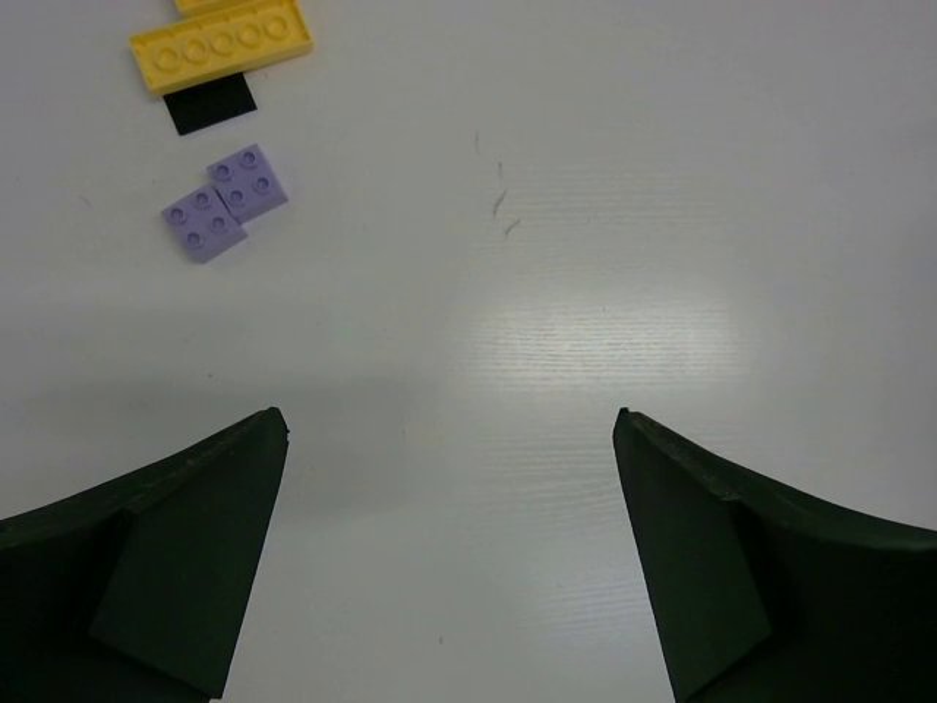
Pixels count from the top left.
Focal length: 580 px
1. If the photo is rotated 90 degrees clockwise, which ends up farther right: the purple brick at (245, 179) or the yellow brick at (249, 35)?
the yellow brick
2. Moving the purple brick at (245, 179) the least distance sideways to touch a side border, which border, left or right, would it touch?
left
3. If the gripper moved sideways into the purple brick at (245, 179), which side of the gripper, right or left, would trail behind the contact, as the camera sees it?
right
